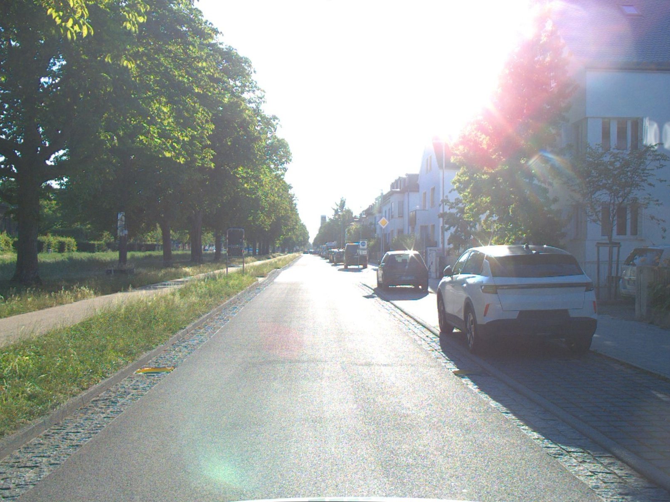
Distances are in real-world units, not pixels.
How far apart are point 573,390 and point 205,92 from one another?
1501cm

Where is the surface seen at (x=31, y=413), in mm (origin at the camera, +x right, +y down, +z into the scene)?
(-2754, 1404, 6107)

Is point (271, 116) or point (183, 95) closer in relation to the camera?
point (183, 95)

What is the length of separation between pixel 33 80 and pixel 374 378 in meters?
10.8

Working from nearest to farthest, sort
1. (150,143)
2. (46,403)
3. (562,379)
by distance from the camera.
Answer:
1. (46,403)
2. (562,379)
3. (150,143)

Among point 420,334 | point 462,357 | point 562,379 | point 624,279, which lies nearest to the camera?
point 562,379

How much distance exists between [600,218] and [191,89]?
12299mm

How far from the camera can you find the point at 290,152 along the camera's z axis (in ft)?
154

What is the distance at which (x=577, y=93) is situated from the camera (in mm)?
24870

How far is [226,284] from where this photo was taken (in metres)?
24.3

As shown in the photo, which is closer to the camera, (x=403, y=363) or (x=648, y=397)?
(x=648, y=397)

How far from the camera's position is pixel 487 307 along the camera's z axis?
9.86 metres

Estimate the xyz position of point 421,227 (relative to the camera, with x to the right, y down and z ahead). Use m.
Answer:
(7.37, -1.93, 58.05)

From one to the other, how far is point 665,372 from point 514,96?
15.0 meters

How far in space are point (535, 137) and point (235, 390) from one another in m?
19.3

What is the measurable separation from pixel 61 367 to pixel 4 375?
789mm

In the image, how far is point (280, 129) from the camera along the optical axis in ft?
155

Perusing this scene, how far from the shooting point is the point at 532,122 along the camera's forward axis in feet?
74.3

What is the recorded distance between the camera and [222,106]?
3685 cm

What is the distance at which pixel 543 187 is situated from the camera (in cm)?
2513

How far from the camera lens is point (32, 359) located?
814 centimetres

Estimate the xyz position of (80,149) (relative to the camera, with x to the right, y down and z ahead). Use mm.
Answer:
(-7501, -2844, 19792)

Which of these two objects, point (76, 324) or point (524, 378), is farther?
point (76, 324)
